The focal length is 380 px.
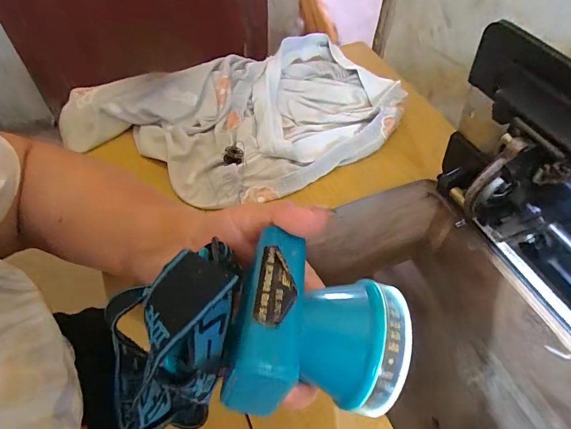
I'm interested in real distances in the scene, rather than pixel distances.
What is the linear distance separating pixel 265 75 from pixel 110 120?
0.190m

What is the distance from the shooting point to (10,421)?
208mm

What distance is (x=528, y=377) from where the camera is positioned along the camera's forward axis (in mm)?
452

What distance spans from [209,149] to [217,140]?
1.7cm

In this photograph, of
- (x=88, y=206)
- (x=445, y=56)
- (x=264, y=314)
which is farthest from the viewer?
(x=445, y=56)

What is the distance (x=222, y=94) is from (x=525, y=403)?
1.707 feet

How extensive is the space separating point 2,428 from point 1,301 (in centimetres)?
7.2

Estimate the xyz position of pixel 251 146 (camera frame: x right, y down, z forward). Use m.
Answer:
(-0.038, -0.075, 0.416)

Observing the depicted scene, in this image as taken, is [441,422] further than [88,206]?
Yes

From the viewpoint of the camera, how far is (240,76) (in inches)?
18.67

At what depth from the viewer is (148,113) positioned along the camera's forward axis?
420 mm

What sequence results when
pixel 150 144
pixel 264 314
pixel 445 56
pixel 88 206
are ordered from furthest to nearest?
pixel 445 56 → pixel 150 144 → pixel 88 206 → pixel 264 314

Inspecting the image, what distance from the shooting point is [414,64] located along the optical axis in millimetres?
665

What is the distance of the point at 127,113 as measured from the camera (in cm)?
42.2

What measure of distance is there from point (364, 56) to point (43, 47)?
16.24 inches

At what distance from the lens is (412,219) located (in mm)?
484

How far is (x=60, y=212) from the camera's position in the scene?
0.264 meters

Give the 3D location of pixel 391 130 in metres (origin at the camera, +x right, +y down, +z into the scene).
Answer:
(0.121, -0.096, 0.432)

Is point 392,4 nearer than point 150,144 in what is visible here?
No

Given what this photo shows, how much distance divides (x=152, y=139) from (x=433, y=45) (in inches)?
19.24

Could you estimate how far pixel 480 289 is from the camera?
48.1 cm

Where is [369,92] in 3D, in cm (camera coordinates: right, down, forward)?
(10.5, -15.2, 47.2)
